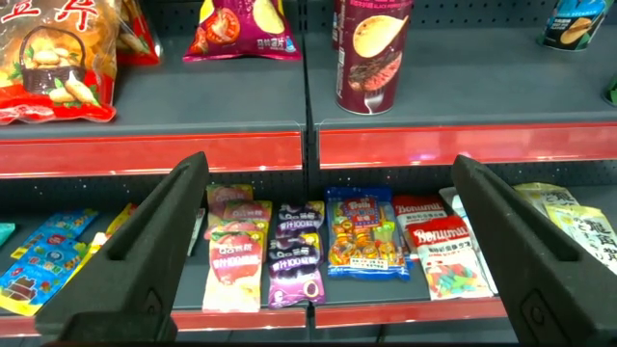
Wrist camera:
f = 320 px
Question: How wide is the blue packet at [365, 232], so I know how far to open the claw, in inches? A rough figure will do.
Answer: 6 in

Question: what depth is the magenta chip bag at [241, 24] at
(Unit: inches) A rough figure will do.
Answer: 16 in

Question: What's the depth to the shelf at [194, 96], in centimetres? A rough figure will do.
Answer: 38 cm

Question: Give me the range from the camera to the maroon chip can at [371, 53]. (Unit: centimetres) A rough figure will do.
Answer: 30 cm

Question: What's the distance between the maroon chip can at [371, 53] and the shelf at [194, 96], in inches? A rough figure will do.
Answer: 8 in

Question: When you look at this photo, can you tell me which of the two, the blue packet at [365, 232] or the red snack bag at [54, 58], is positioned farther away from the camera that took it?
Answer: the blue packet

